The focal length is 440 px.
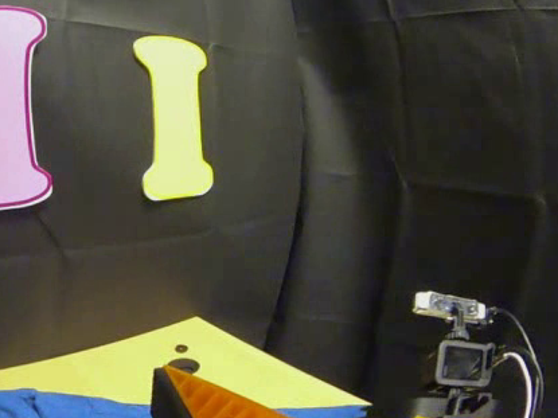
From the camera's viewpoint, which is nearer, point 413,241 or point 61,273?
point 61,273

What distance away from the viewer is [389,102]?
94.4 centimetres

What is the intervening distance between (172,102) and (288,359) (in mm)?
771

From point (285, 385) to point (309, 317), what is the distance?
0.45 meters

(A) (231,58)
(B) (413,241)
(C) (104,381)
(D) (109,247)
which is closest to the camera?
(C) (104,381)

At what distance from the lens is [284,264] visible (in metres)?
1.06

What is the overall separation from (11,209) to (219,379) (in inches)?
16.98

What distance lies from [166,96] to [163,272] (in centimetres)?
36.1

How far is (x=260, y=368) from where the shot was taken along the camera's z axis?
650 mm

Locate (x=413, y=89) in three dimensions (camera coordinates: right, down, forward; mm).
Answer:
(333, -279, 920)

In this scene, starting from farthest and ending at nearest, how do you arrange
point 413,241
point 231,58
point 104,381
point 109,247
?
1. point 413,241
2. point 231,58
3. point 109,247
4. point 104,381

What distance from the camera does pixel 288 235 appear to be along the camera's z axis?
1049 millimetres

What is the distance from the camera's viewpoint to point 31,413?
44.4cm

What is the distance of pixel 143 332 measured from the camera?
74.9cm

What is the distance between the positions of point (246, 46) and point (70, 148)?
487 mm

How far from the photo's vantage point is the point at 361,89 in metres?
0.97

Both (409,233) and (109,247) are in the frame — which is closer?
(109,247)

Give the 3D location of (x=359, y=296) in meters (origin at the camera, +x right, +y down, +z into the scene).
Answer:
(0.208, 0.223, 1.007)

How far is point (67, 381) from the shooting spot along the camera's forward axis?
549 mm

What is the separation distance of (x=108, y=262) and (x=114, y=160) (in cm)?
19.6

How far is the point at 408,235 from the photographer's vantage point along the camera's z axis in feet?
3.14

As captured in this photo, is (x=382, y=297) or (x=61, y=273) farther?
(x=382, y=297)

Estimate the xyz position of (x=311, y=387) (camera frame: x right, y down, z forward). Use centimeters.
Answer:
(7.7, 29.2, 60.7)
